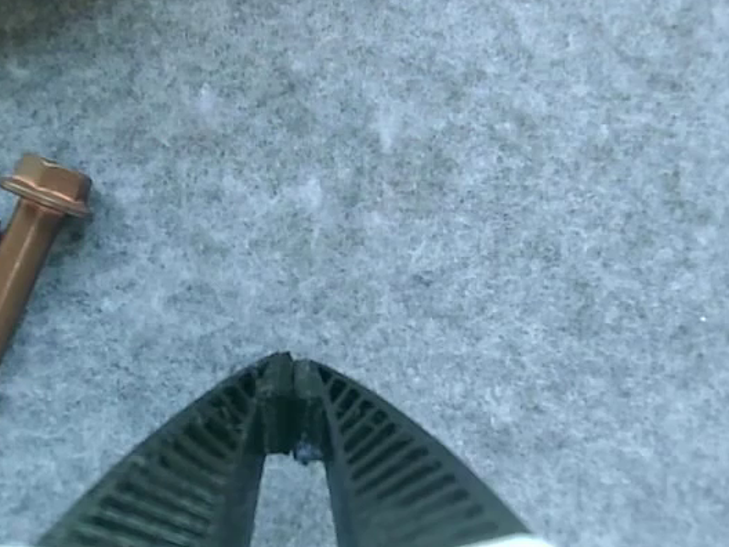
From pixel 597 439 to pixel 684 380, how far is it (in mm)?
22

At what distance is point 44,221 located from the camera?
0.133m

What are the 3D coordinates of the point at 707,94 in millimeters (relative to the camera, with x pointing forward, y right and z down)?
(140, 76, -40)

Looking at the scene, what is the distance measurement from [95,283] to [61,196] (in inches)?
0.89

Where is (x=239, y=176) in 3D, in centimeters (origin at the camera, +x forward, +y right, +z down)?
(14.4, -2.9, -2.3)

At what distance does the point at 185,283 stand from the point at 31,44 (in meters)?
0.072

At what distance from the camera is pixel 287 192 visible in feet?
0.469

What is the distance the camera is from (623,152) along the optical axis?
139 mm

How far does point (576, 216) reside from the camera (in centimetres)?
13.9

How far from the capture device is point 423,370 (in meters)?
0.137

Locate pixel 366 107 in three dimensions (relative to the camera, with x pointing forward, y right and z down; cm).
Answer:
(14.4, 0.0, -3.9)

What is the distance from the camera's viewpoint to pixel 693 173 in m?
0.138

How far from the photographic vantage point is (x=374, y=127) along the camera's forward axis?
14.3 cm

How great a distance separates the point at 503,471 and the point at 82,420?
0.303 ft

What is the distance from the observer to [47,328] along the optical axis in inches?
5.66

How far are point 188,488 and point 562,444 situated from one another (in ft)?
0.261

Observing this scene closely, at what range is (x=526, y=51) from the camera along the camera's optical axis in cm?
14.3

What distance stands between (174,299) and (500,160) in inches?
3.15
